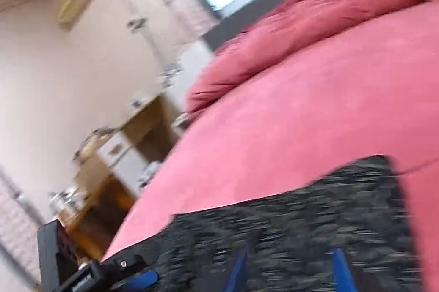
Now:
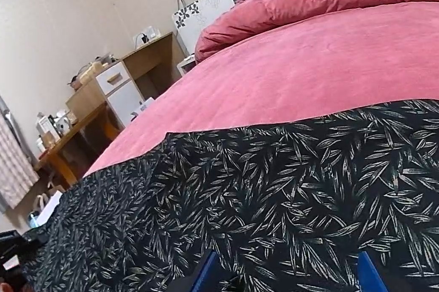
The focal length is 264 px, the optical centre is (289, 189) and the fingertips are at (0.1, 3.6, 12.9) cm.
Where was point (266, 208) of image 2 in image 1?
[254, 278]
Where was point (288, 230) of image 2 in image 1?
out of view
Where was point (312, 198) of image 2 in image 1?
[285, 265]
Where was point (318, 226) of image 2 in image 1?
[291, 285]
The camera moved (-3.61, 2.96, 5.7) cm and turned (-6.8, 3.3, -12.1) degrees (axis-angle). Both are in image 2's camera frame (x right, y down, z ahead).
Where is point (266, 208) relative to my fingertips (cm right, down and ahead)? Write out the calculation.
Same point in image 1: (254, 278)
Lens distortion: too large to triangulate
Estimated depth ≈ 16.9 cm
Right of the camera = (x - centre x) × depth / focal length = (266 - 289) × 16.9 / 264 = -1.5 cm
Down from the camera = (y - centre y) × depth / focal length = (208 - 189) × 16.9 / 264 = 1.2 cm
Offset = (right, down, depth) - fingertips = (-1.5, 1.2, 16.9) - (0.1, 3.6, 12.9) = (-1.6, -2.4, 4.0) cm
Would closing now pinch that exact spot? no
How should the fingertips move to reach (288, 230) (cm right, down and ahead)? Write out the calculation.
Same point in image 1: out of view, so can't triangulate
Estimated depth ≈ 15.3 cm
Right of the camera = (x - centre x) × depth / focal length = (288 - 289) × 15.3 / 264 = -0.1 cm
Down from the camera = (y - centre y) × depth / focal length = (230 - 189) × 15.3 / 264 = 2.4 cm
Offset = (right, down, depth) - fingertips = (-0.1, 2.4, 15.3) - (0.1, 3.6, 12.9) = (-0.2, -1.2, 2.4) cm
Would closing now pinch that exact spot? no
